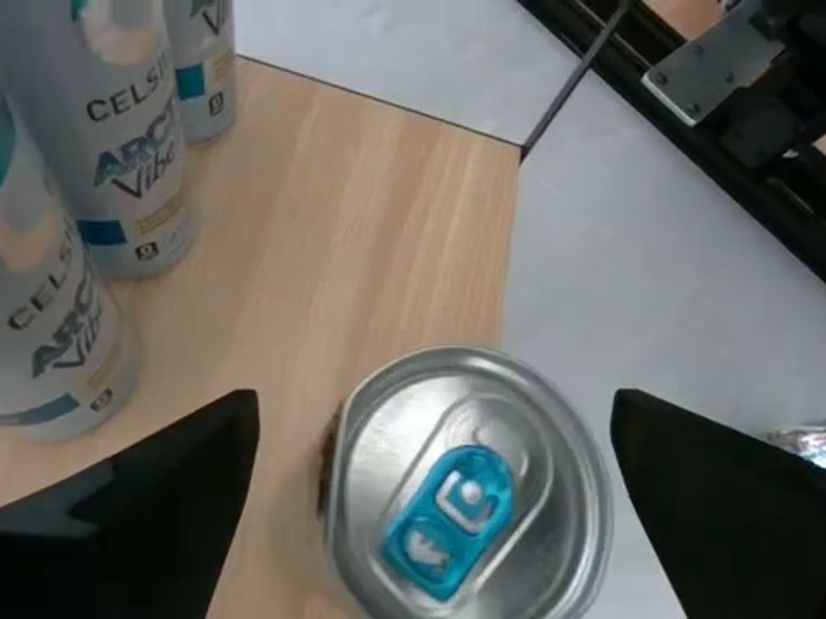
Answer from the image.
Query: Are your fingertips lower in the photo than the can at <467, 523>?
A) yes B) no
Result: B
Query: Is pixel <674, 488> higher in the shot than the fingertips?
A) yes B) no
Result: B
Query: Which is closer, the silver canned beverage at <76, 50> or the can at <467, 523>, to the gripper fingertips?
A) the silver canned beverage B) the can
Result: B
